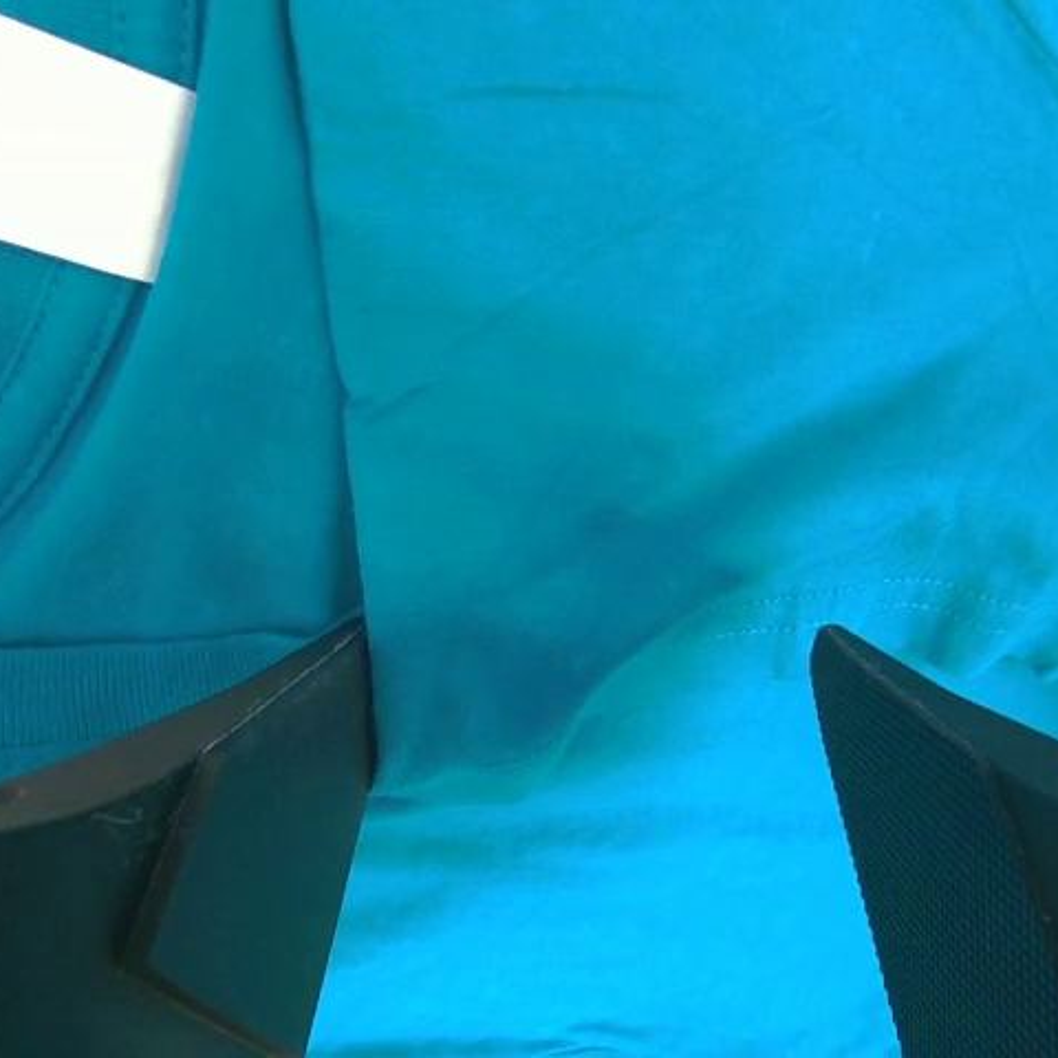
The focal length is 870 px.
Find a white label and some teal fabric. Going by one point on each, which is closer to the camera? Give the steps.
White label: pixel (69, 144), depth ≈ 11.1 cm
Teal fabric: pixel (686, 331), depth ≈ 14.5 cm
Compare the depths: 11.1 < 14.5
Answer: white label
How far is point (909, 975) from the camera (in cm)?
10.1
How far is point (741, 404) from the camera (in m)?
0.152
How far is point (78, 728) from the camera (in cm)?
13.9
